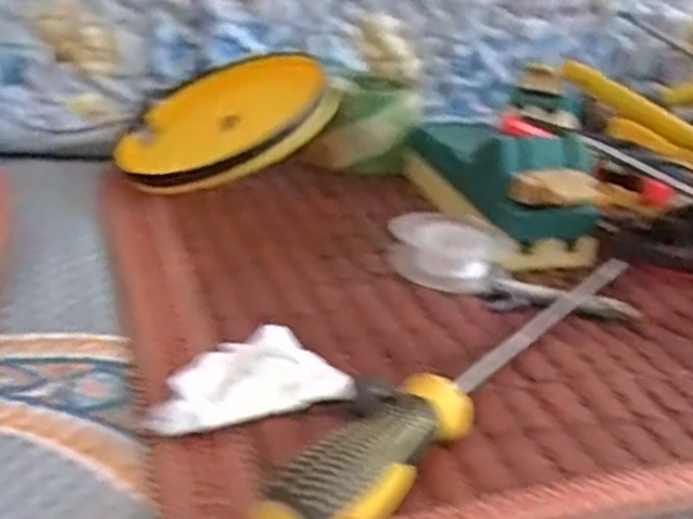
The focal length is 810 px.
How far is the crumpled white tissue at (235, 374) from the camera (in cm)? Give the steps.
Opposite edges: (142, 425), (351, 376)
Real size: about 8.9 cm
Size in the image = sqrt((351 - 142)^2 + (425 - 376)^2) = 215 px
Distance from the camera = focal length * real size / size in the image = 810 * 8.9 / 215 = 33.5 cm
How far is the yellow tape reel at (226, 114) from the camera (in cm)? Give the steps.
Opposite edges: (117, 167), (330, 82)
Real size: about 16.4 cm
Size in the image = sqrt((330 - 117)^2 + (167 - 82)^2) = 229 px
Distance from the camera = focal length * real size / size in the image = 810 * 16.4 / 229 = 58.0 cm
